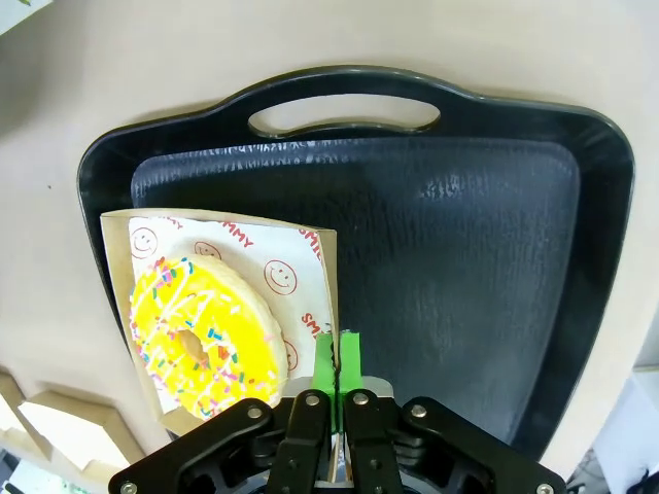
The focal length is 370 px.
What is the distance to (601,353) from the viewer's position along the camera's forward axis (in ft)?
0.705

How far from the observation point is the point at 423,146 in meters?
0.168

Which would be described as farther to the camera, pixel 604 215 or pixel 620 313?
pixel 620 313

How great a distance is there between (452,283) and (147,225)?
0.162 m

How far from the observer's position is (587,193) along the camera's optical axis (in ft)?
0.536

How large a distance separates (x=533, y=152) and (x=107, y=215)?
217 mm

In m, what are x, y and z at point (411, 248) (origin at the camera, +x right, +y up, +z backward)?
(0.042, 0.004, -0.191)

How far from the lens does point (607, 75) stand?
0.142 meters

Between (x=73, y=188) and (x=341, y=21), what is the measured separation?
0.190 meters

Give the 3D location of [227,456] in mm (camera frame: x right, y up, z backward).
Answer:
(-28, -55, -89)

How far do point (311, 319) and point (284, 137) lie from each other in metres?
0.086

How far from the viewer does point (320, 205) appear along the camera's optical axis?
18.5 centimetres

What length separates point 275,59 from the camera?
0.528 feet

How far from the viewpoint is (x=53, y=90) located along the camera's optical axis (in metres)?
0.172

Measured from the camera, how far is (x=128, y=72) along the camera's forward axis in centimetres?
16.7

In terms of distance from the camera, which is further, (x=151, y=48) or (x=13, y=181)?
(x=13, y=181)

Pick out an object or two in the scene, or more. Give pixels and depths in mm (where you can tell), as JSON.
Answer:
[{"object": "shallow cardboard box", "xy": [300, 258], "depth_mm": 157}, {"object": "yellow sprinkled ring donut", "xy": [207, 333]}]

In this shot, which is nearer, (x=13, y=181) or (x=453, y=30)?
(x=453, y=30)
